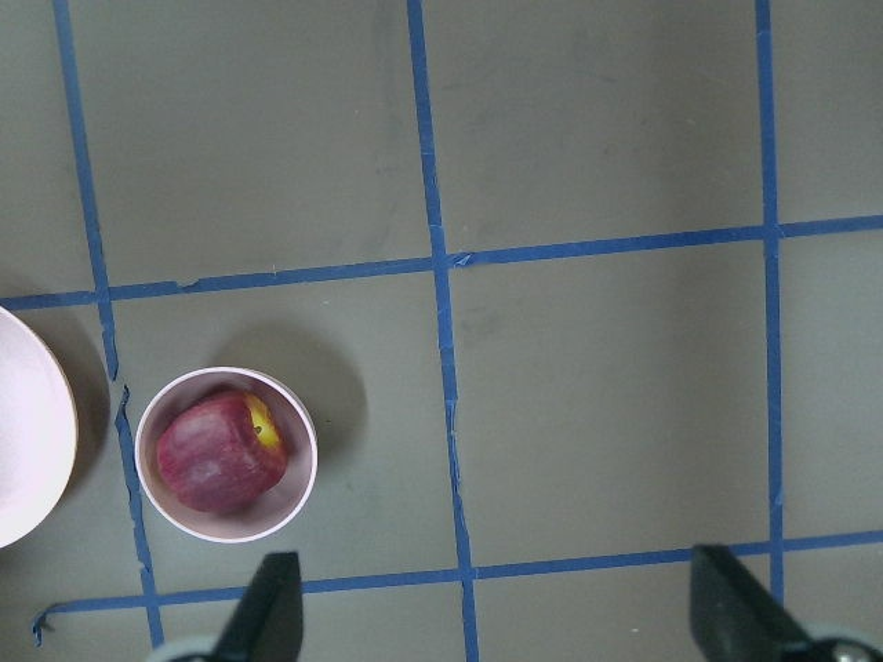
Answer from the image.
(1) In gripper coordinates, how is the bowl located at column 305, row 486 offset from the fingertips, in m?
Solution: Left 0.109 m, down 0.076 m, forward 0.271 m
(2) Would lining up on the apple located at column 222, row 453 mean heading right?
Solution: No
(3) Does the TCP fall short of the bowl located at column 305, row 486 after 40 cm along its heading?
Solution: No
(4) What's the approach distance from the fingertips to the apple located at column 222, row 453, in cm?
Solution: Around 24.0 cm
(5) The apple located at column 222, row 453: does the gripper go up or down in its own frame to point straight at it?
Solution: Down
